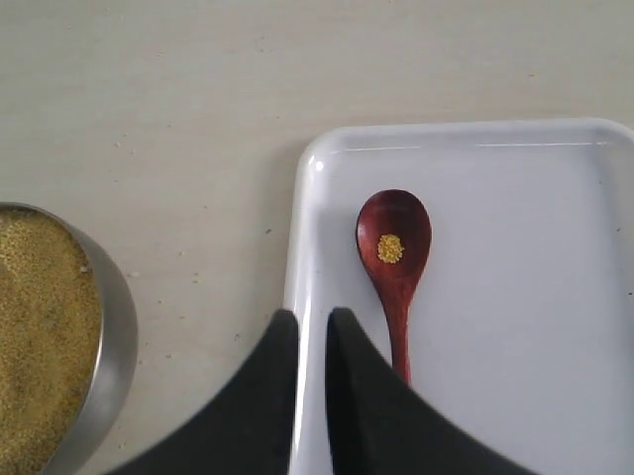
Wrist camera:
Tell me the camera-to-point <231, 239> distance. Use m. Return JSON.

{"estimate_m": 0.304}

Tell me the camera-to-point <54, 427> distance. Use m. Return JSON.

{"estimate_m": 0.214}

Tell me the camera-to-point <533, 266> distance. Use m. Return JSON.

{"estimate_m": 0.265}

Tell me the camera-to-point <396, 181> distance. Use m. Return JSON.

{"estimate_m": 0.298}

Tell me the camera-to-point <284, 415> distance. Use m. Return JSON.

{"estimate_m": 0.074}

